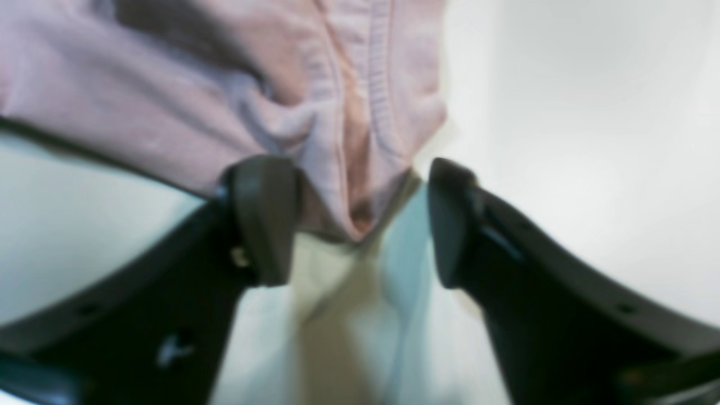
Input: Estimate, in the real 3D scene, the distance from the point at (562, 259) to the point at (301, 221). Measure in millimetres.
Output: 75 millimeters
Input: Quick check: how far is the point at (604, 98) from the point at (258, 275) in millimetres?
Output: 142 millimeters
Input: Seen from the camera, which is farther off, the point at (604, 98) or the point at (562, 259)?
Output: The point at (604, 98)
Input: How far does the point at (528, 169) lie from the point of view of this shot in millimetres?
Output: 116 millimeters
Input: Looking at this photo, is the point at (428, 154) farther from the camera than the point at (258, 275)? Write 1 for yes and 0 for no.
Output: 1
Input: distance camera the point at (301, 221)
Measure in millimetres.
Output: 105 millimeters
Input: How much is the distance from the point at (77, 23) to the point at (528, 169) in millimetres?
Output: 167 millimeters
